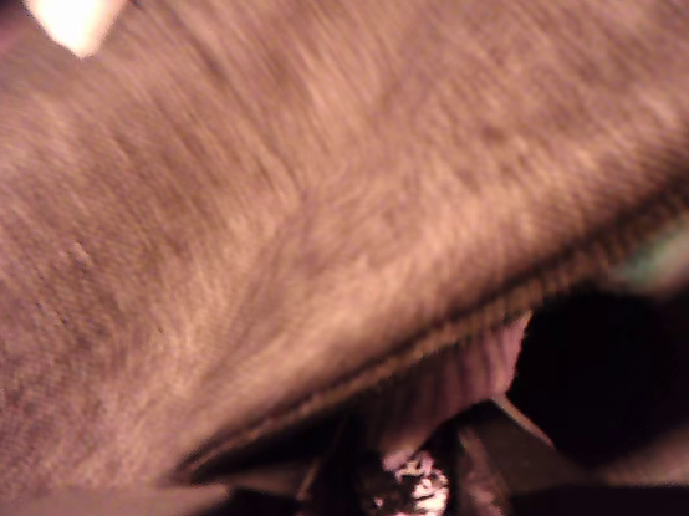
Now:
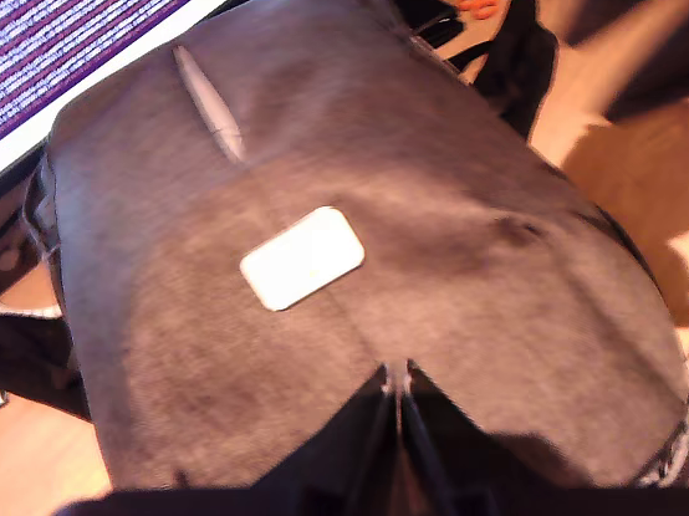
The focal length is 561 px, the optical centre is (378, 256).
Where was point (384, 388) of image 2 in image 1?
on the gripper
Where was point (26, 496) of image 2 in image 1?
out of view
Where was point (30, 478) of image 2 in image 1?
out of view
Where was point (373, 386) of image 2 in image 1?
on the gripper
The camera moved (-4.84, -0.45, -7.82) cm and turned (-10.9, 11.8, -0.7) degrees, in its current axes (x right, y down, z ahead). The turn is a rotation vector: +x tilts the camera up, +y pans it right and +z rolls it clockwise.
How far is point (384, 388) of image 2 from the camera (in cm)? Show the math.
Same point in image 1: it moves with the camera, so can't triangulate
Depth by eye ≈ 11.4 cm
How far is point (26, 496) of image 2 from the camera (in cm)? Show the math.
Same point in image 1: out of view, so can't triangulate
Depth by eye ≈ 42.4 cm
